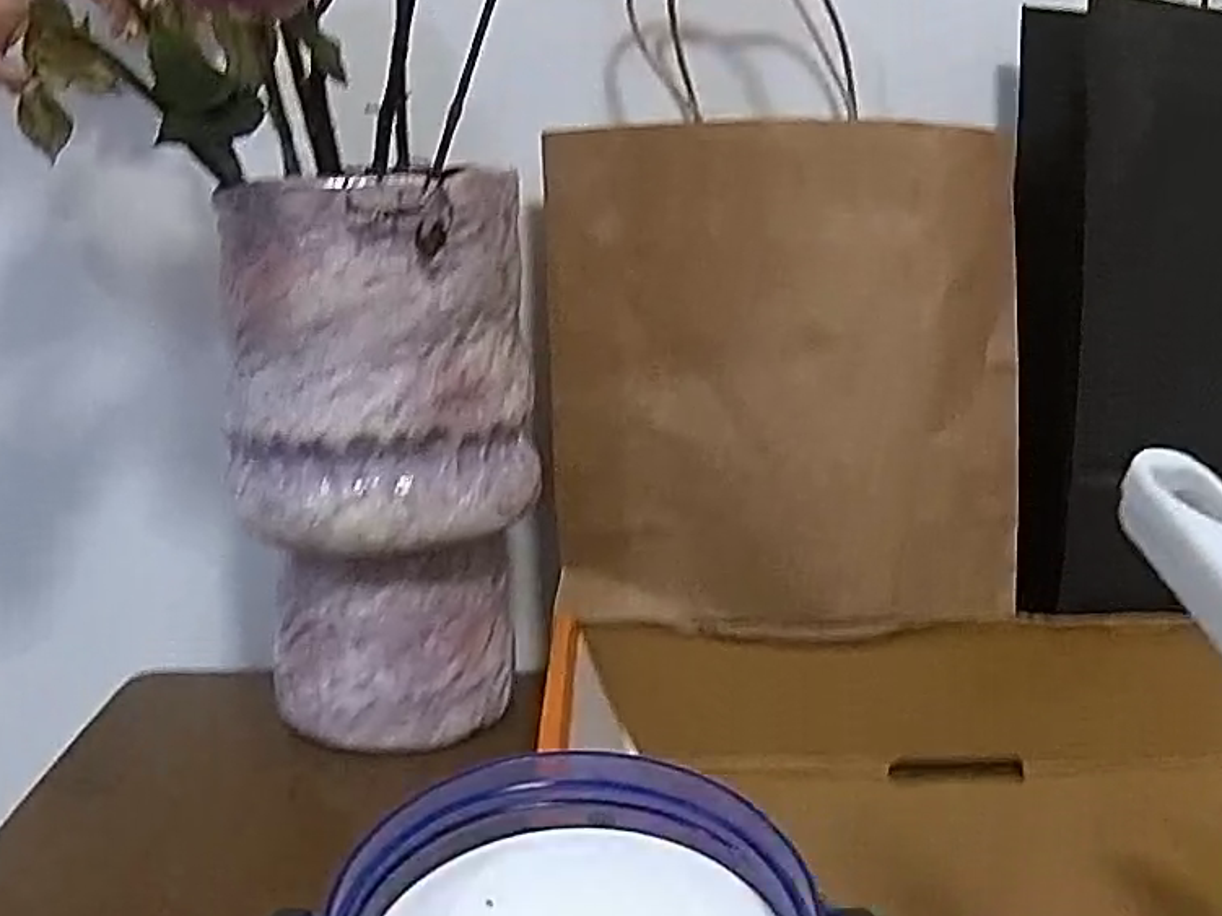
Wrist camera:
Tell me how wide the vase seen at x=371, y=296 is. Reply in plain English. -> 5.1 inches or so.
